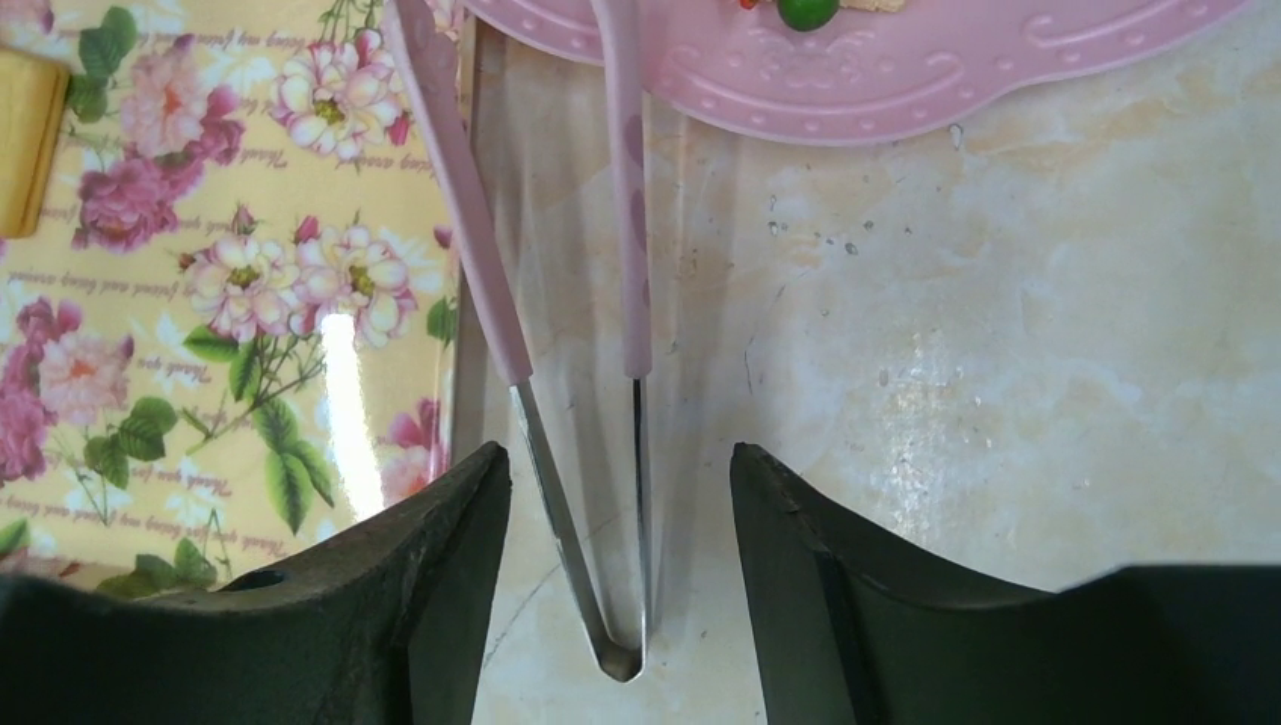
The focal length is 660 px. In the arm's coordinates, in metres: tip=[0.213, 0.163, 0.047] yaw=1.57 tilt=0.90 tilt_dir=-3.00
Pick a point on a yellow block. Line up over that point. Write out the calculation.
Yellow block: at (33, 76)
Spot straight below the gripper: (648, 441)
Offset right in the picture ≈ -0.185 m
Offset up in the picture ≈ 0.108 m
Picture right, in the arm's axes = (cos(yaw), sin(yaw)) = (cos(1.57), sin(1.57)) = (0.001, 1.000)
Picture up, in the arm's axes = (-sin(yaw), cos(yaw)) = (-1.000, 0.001)
Move = offset right · picture right + offset up · picture up = -0.185 · (0.001, 1.000) + 0.108 · (-1.000, 0.001) = (-0.108, -0.185) m
Goal = tip + move = (0.213, 0.163) + (-0.108, -0.185) = (0.105, -0.022) m
Distance to move = √((-0.108)² + (-0.185)²) = 0.214 m
Already lined up (within 0.02 m)? 0.214 ≥ 0.02, so no
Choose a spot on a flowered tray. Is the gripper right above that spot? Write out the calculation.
Flowered tray: at (228, 301)
Spot straight below the gripper: (648, 441)
Offset right in the picture ≈ -0.129 m
Offset up in the picture ≈ 0.040 m
Picture right, in the arm's axes = (cos(yaw), sin(yaw)) = (cos(1.57), sin(1.57)) = (0.001, 1.000)
Picture up, in the arm's axes = (-sin(yaw), cos(yaw)) = (-1.000, 0.001)
Move = offset right · picture right + offset up · picture up = -0.129 · (0.001, 1.000) + 0.040 · (-1.000, 0.001) = (-0.040, -0.129) m
Goal = tip + move = (0.213, 0.163) + (-0.040, -0.129) = (0.173, 0.034) m
Distance to move = √((-0.040)² + (-0.129)²) = 0.135 m
Lined up (within 0.02 m)? 0.135 ≥ 0.02, so no
